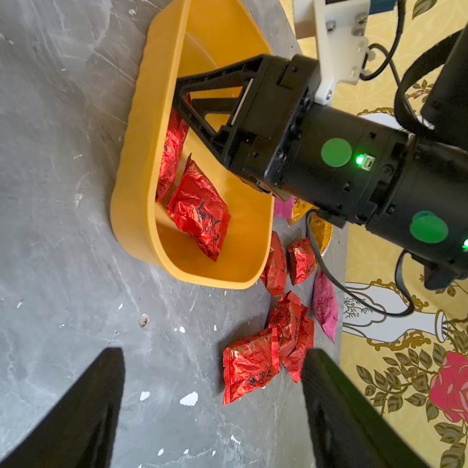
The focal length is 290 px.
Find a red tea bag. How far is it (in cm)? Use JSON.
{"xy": [251, 356], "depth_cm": 33.8}
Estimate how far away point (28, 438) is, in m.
0.060
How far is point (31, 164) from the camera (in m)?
0.187
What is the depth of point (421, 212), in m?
0.149
